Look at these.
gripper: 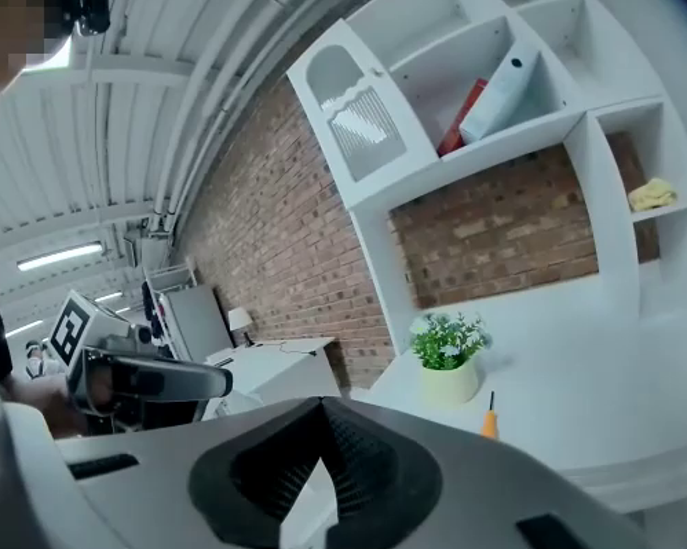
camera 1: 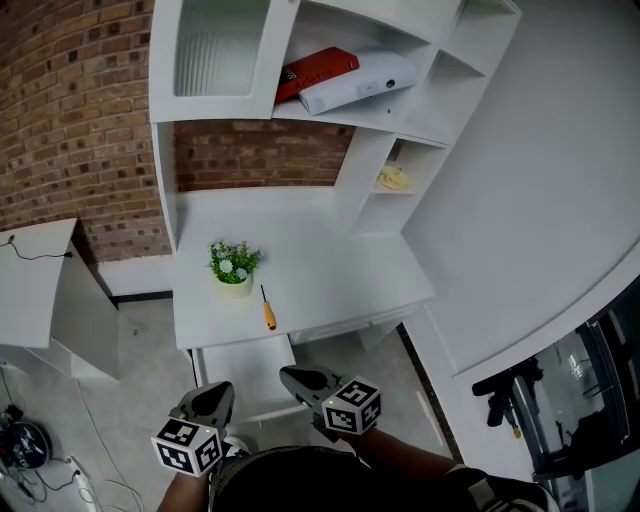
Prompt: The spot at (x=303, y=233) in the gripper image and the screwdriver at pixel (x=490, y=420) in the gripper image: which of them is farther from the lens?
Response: The spot at (x=303, y=233) in the gripper image

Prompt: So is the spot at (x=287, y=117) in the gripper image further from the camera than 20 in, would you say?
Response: Yes

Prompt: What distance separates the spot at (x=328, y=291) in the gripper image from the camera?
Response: 47.3 in

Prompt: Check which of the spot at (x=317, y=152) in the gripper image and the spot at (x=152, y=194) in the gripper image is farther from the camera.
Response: The spot at (x=152, y=194) in the gripper image

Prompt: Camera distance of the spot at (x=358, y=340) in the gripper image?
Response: 44.8 in

